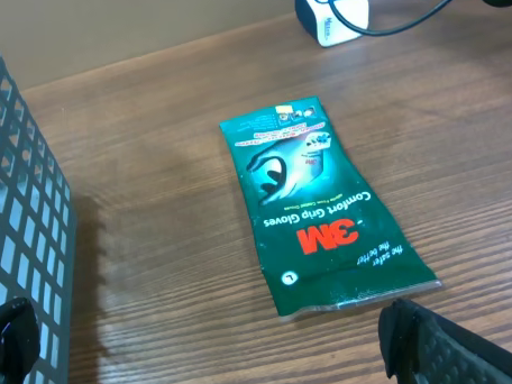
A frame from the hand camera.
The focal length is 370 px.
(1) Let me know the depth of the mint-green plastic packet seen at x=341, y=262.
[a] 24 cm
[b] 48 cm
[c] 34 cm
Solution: [c]
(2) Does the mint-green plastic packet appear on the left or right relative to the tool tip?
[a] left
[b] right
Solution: [b]
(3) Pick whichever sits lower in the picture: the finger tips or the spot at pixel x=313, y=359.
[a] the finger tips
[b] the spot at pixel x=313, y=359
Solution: [b]
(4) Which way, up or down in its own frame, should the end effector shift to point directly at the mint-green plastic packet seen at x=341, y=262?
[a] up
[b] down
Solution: [b]
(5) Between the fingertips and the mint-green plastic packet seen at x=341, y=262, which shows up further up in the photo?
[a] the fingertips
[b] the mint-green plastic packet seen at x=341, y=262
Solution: [b]
